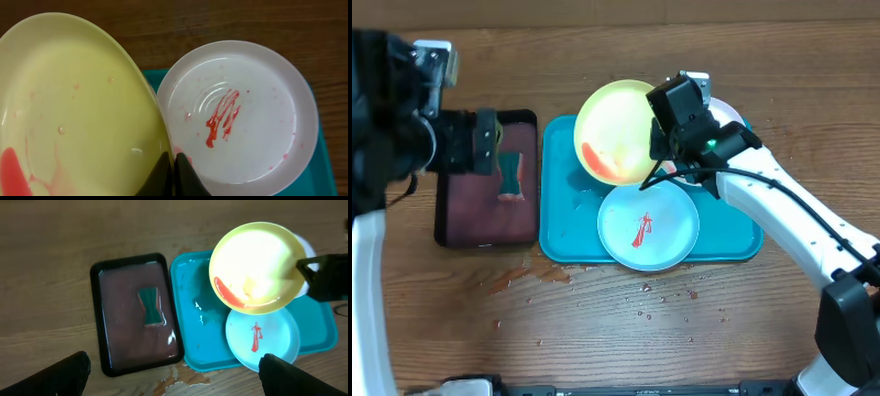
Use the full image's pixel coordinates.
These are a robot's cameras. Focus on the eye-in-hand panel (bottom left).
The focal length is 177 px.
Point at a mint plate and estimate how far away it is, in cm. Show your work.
Pixel: (263, 338)
Endpoints: (228, 341), (299, 338)
Size in the image = √((299 - 228)² + (341 - 338)²) = 71 px
Physical size ≈ 17.6 cm
Depth = focal length · physical size / size in the image = 177 · 17.6 / 71 = 43.9 cm
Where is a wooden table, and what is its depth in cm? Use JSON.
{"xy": [48, 265], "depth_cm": 45.8}
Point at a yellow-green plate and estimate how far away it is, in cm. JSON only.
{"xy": [255, 265], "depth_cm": 36.7}
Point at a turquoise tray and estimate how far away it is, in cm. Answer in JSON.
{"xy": [190, 314], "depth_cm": 45.5}
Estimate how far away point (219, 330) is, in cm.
45.2
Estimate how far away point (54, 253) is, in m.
0.47
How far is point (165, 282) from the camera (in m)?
0.46
